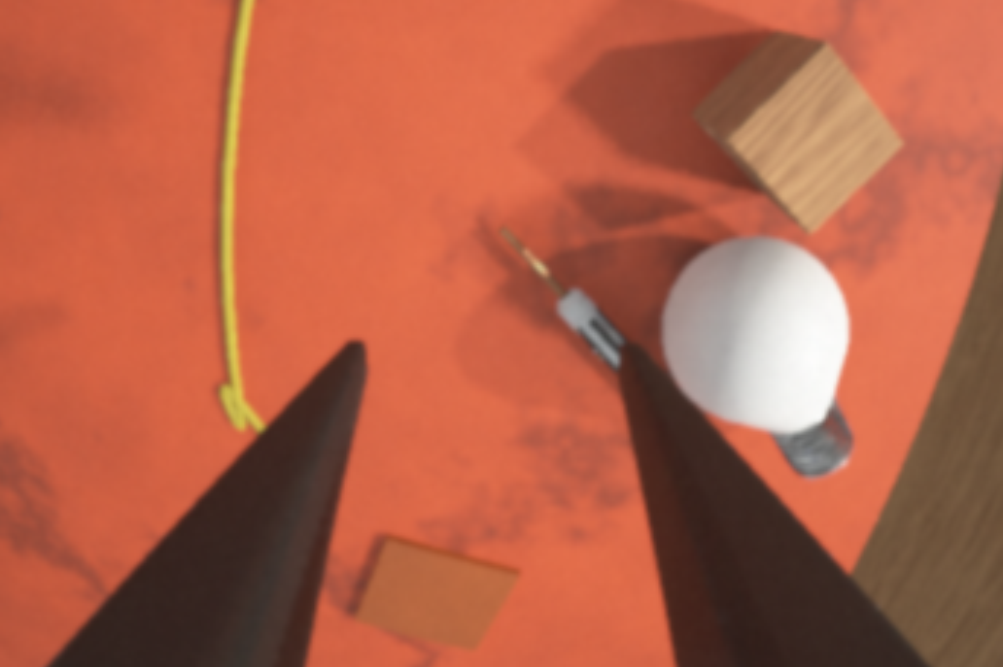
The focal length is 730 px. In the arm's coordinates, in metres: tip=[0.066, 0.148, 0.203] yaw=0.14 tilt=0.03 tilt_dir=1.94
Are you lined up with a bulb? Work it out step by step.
Bulb: pixel (765, 348)
Where the gripper would land: (497, 186)
Gap right in the picture ≈ 0.072 m
Gap up in the picture ≈ -0.027 m
Picture right, in the arm's axes = (cos(yaw), sin(yaw)) = (cos(0.14), sin(0.14)) = (0.990, 0.140)
Picture up, in the arm's axes = (-sin(yaw), cos(yaw)) = (-0.140, 0.990)
Move = gap right · picture right + gap up · picture up = 0.072 · (0.990, 0.140) + (-0.027) · (-0.140, 0.990) = (0.075, -0.017) m
New position = tip + move = (0.066, 0.148) + (0.075, -0.017) = (0.141, 0.131) m
Distance to move = √(0.075² + (-0.017)²) = 0.077 m
Lined up (within 0.02 m)? 0.077 ≥ 0.02, so no
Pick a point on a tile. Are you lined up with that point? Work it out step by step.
Tile: pixel (435, 592)
Where the gripper would land: (497, 186)
Gap right in the picture ≈ -0.025 m
Gap up in the picture ≈ -0.177 m
Picture right, in the arm's axes = (cos(yaw), sin(yaw)) = (cos(0.14), sin(0.14)) = (0.990, 0.140)
Picture up, in the arm's axes = (-sin(yaw), cos(yaw)) = (-0.140, 0.990)
Move = gap right · picture right + gap up · picture up = -0.025 · (0.990, 0.140) + (-0.177) · (-0.140, 0.990) = (0.000, -0.179) m
New position = tip + move = (0.066, 0.148) + (0.000, -0.179) = (0.066, -0.031) m
Distance to move = √(0.000² + (-0.179)²) = 0.179 m
Lined up (within 0.02 m)? 0.179 ≥ 0.02, so no
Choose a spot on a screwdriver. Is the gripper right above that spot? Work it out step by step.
Screwdriver: pixel (578, 310)
Where the gripper would land: (497, 186)
Gap right in the picture ≈ 0.026 m
Gap up in the picture ≈ -0.038 m
Picture right, in the arm's axes = (cos(yaw), sin(yaw)) = (cos(0.14), sin(0.14)) = (0.990, 0.140)
Picture up, in the arm's axes = (-sin(yaw), cos(yaw)) = (-0.140, 0.990)
Move = gap right · picture right + gap up · picture up = 0.026 · (0.990, 0.140) + (-0.038) · (-0.140, 0.990) = (0.031, -0.034) m
New position = tip + move = (0.066, 0.148) + (0.031, -0.034) = (0.097, 0.114) m
Distance to move = √(0.031² + (-0.034)²) = 0.046 m
Lined up (within 0.02 m)? 0.046 ≥ 0.02, so no
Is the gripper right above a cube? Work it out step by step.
Cube: pixel (797, 126)
Where the gripper would land: (497, 186)
Gap right in the picture ≈ 0.079 m
Gap up in the picture ≈ 0.029 m
Picture right, in the arm's axes = (cos(yaw), sin(yaw)) = (cos(0.14), sin(0.14)) = (0.990, 0.140)
Picture up, in the arm's axes = (-sin(yaw), cos(yaw)) = (-0.140, 0.990)
Move = gap right · picture right + gap up · picture up = 0.079 · (0.990, 0.140) + 0.029 · (-0.140, 0.990) = (0.074, 0.040) m
New position = tip + move = (0.066, 0.148) + (0.074, 0.040) = (0.140, 0.188) m
Distance to move = √(0.074² + 0.040²) = 0.084 m
Lined up (within 0.02 m)? 0.084 ≥ 0.02, so no
